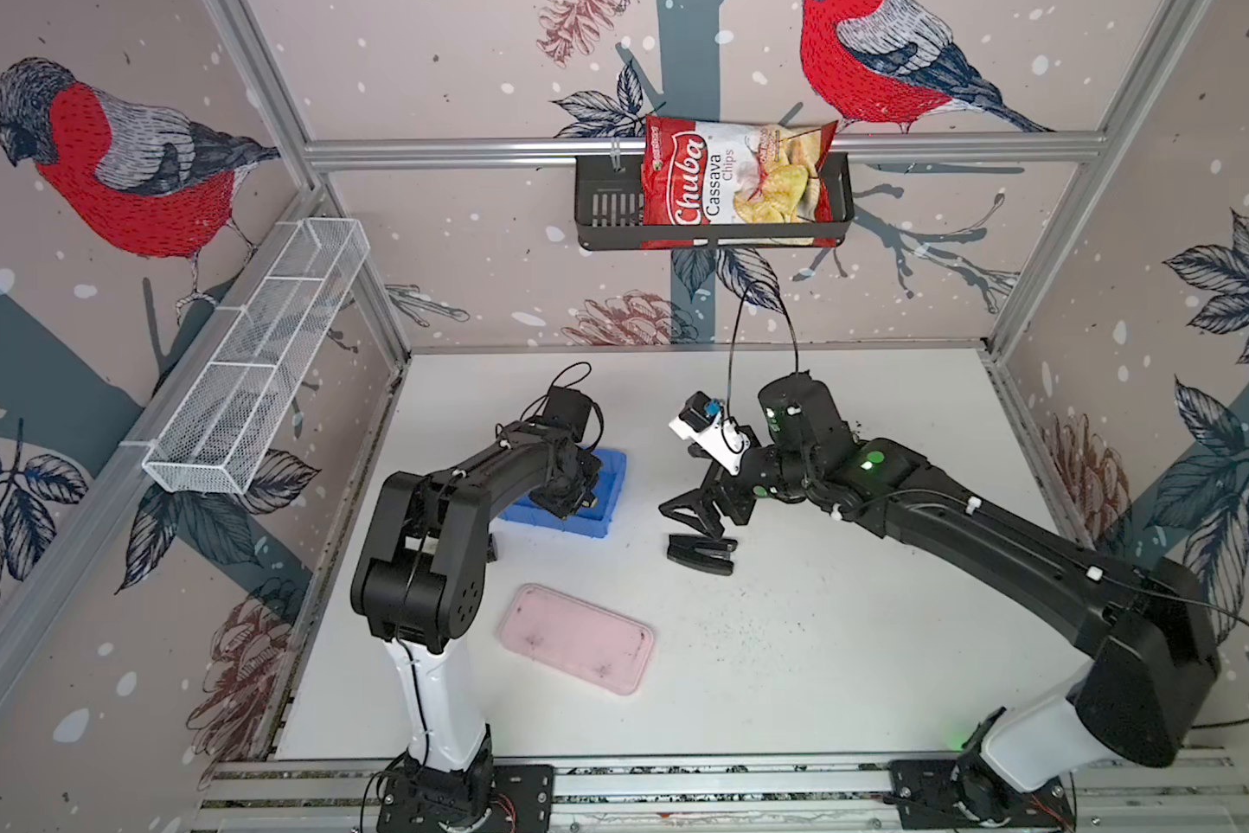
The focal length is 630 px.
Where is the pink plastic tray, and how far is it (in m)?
(542, 624), 0.874 m
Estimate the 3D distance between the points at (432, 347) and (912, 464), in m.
0.99
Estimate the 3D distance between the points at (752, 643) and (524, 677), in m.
0.31
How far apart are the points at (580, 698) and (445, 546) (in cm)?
41.9
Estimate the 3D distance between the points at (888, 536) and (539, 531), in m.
0.58
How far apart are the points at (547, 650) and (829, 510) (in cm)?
45.8
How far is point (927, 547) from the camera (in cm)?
54.4
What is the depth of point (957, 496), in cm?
52.8
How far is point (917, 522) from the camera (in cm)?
53.4
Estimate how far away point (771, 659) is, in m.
0.86
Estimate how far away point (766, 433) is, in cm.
109.7
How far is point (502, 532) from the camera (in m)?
0.99
